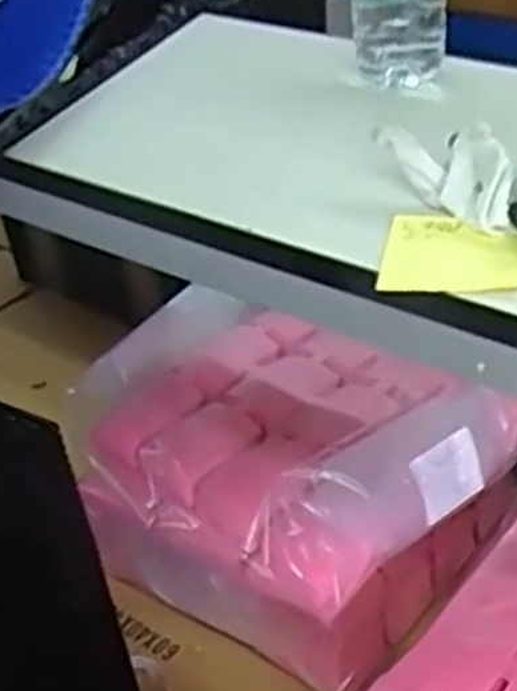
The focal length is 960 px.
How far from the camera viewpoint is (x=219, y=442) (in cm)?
85.9

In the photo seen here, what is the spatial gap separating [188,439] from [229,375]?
9.9cm

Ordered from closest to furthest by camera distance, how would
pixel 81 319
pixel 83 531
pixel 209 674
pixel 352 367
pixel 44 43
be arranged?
1. pixel 44 43
2. pixel 83 531
3. pixel 209 674
4. pixel 352 367
5. pixel 81 319

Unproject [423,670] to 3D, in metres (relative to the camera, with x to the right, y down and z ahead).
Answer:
(0.119, 0.235, 0.671)

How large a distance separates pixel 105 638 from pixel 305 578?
15.8 cm

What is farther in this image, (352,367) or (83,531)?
(352,367)

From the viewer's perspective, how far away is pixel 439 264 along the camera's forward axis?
0.51 meters

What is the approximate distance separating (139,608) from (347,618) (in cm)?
24.3

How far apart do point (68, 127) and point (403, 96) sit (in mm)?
243

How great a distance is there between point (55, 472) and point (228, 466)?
0.27m

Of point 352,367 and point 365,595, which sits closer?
point 365,595

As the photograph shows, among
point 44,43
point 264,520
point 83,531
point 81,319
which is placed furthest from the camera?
point 81,319

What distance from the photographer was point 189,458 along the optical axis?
84.5 cm

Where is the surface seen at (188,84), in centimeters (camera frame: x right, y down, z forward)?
(-5.1, -19.1, 75.4)

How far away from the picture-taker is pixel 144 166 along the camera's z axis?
715 mm

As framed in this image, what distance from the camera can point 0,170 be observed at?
69.2 cm

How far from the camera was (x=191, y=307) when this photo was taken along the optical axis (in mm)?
1000

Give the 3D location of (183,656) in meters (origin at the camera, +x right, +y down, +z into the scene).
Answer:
(-0.071, 0.290, 0.871)

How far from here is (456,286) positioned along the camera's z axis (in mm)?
496

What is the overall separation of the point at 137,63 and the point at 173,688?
1.742 feet

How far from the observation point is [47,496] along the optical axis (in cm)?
60.2

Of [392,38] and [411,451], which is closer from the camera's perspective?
[392,38]

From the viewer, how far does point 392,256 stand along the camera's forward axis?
0.52 m
